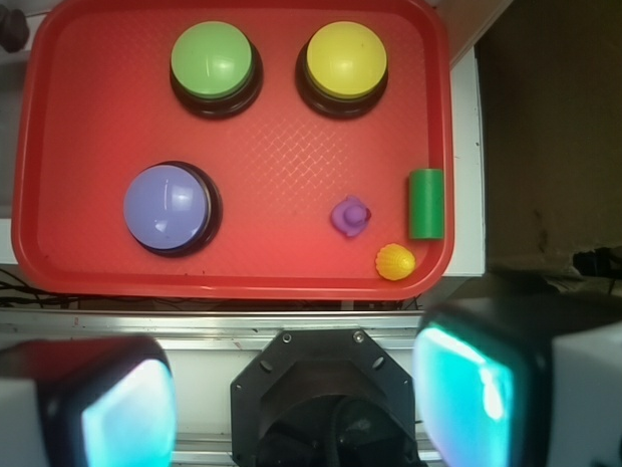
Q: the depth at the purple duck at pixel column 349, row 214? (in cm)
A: About 28.8 centimetres
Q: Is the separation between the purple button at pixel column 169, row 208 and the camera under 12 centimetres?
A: No
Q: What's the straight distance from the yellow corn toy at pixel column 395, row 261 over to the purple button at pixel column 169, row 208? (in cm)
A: About 19.8 centimetres
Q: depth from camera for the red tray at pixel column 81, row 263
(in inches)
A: About 11.4 inches
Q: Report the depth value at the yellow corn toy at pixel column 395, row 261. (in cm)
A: About 29.1 centimetres
